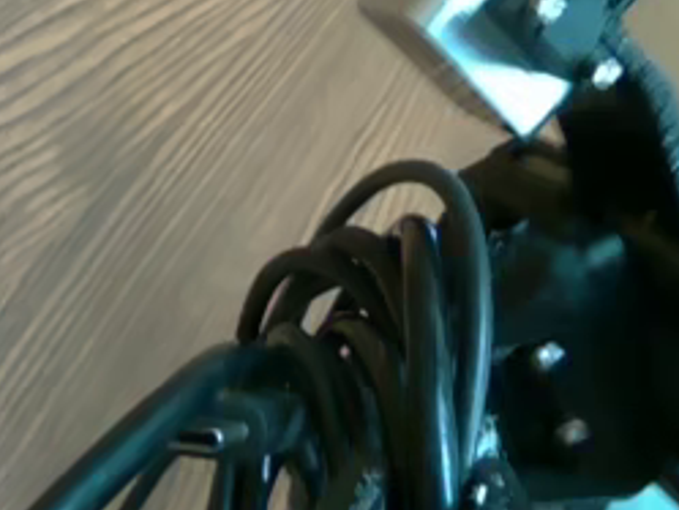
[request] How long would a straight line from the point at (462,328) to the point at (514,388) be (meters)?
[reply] Approximately 0.101 meters.
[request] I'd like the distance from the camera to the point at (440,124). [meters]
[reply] Approximately 0.684 meters.
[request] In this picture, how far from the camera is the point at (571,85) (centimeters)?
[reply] Approximately 17.9 centimeters.
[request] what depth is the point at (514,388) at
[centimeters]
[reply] Approximately 20.1 centimeters.
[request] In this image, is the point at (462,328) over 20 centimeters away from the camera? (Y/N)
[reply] N.
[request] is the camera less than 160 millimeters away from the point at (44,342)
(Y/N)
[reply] N.
